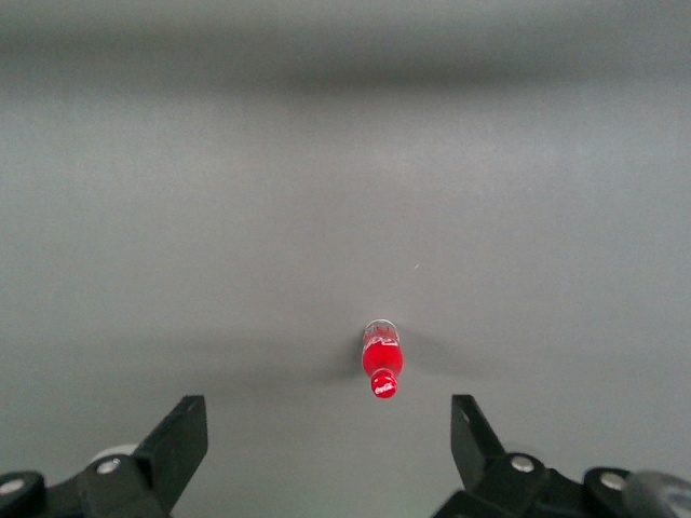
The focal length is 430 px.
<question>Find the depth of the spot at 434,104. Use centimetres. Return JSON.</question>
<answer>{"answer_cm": 59.0}</answer>
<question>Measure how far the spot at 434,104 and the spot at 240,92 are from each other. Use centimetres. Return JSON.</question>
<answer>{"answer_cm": 26.8}</answer>
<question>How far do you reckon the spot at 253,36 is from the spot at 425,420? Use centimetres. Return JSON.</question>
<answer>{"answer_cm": 60.6}</answer>
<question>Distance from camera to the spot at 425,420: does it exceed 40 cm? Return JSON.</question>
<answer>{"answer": true}</answer>
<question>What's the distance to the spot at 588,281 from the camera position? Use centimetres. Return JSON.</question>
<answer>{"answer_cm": 61.7}</answer>
